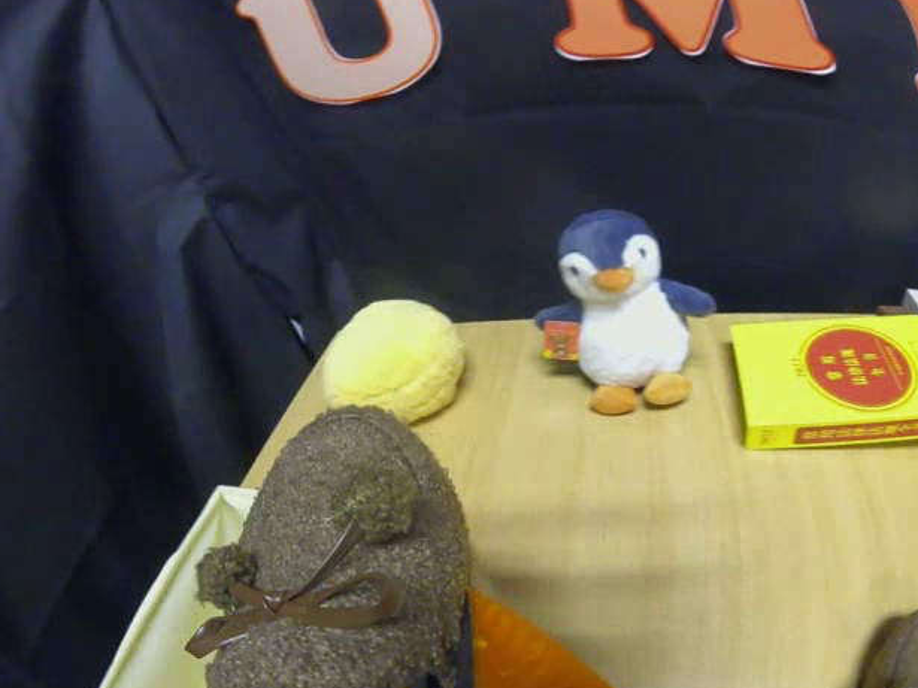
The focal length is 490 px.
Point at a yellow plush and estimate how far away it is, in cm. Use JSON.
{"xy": [394, 357], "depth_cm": 50.7}
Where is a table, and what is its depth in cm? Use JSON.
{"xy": [699, 555], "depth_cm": 35.3}
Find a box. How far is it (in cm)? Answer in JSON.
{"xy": [154, 675], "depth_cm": 23.2}
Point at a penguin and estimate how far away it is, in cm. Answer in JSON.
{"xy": [621, 314], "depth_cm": 45.7}
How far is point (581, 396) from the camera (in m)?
0.532
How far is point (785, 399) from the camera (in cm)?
39.4
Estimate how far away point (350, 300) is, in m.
0.984
